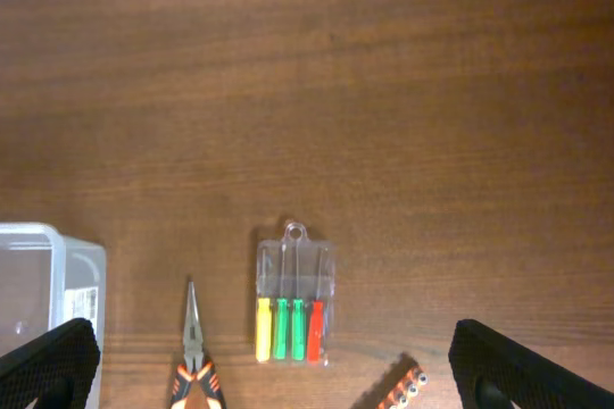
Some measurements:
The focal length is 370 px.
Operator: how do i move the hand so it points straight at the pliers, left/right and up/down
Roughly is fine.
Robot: left 71 mm, then down 209 mm
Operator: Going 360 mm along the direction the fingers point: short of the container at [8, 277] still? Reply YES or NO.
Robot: NO
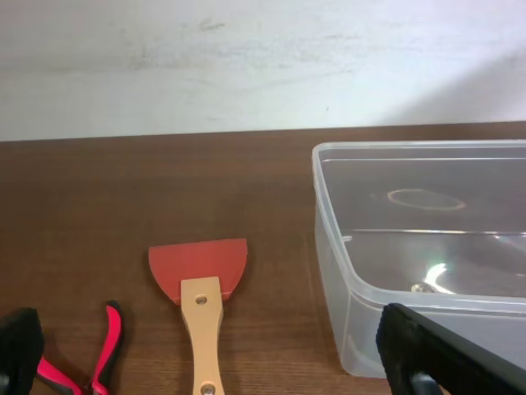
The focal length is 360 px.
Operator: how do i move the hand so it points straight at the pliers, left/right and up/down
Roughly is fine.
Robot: left 116 mm, then down 152 mm
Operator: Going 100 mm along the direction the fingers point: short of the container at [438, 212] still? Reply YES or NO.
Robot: YES
